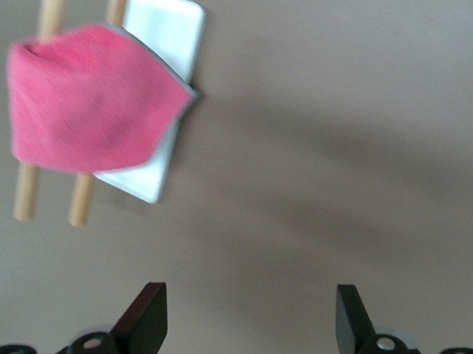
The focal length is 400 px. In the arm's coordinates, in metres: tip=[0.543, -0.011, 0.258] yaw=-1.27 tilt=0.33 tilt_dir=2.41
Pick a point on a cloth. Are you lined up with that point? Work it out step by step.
Cloth: at (95, 98)
Where the gripper would land: (338, 148)
Gap right in the picture: about -0.190 m
Gap up in the picture: about 0.064 m
Picture right, in the arm's axes = (cos(yaw), sin(yaw)) = (cos(-1.27), sin(-1.27)) = (0.296, -0.955)
Picture up, in the arm's axes = (-sin(yaw), cos(yaw)) = (0.955, 0.296)
Move = gap right * picture right + gap up * picture up = -0.190 * (0.296, -0.955) + 0.064 * (0.955, 0.296) = (0.005, 0.200) m
Target = tip + move = (0.543, -0.011) + (0.005, 0.200) = (0.548, 0.189) m
Distance to move = sqrt(0.005^2 + 0.200^2) = 0.200 m
Lined up (within 0.02 m)? 0.200 >= 0.02, so no
